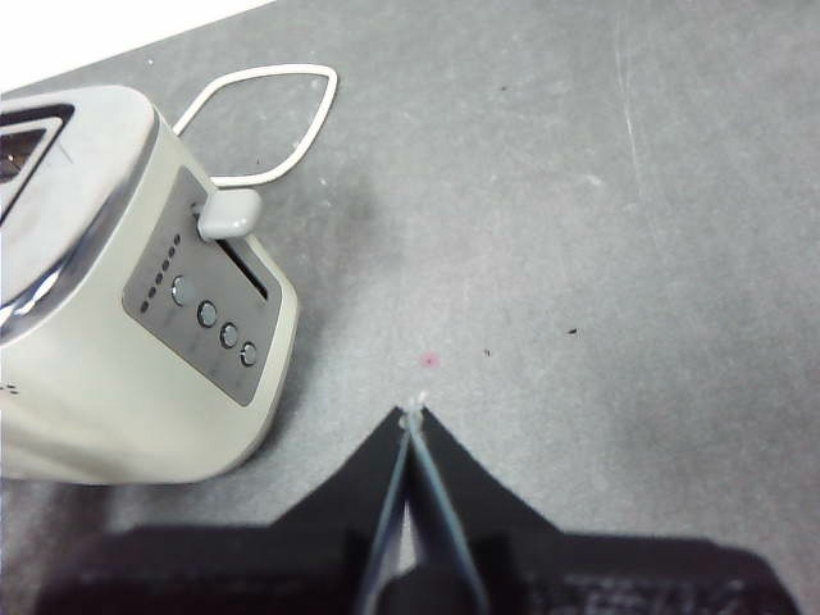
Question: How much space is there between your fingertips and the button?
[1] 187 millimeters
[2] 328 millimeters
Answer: [1]

